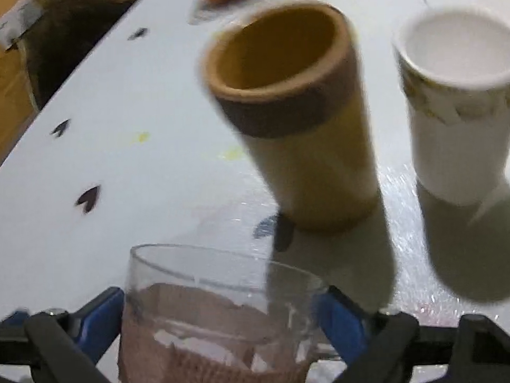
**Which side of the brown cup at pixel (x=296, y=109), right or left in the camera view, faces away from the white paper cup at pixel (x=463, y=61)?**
left

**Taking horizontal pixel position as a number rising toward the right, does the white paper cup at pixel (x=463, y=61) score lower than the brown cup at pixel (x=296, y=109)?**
no

